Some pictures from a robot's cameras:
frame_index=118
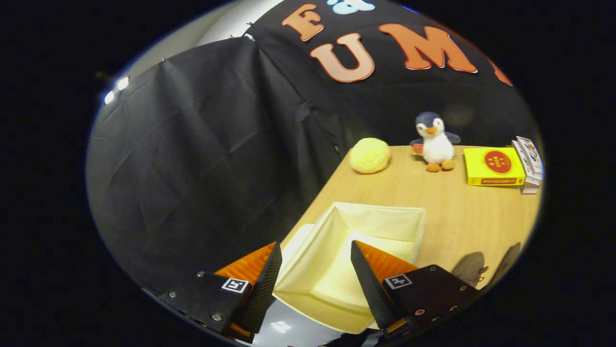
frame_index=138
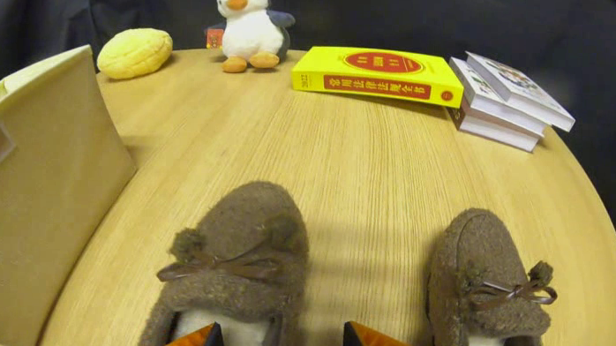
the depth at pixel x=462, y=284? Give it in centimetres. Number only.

14.4

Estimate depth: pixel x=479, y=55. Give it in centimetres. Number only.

54.8

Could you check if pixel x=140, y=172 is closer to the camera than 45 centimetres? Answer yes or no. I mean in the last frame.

yes

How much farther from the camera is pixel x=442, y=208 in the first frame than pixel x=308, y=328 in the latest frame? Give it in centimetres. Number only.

15.3

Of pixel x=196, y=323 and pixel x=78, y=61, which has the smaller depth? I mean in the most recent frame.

pixel x=196, y=323

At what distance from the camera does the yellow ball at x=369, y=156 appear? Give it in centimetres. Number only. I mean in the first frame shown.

54.1

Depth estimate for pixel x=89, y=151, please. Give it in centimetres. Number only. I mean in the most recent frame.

20.8

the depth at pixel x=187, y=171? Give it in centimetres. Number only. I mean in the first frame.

56.2

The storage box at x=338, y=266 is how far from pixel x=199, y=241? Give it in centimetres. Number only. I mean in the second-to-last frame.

67.5

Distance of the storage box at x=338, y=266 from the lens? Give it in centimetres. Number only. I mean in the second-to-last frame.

33.9

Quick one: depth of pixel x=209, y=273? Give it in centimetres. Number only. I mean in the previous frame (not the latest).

6.5

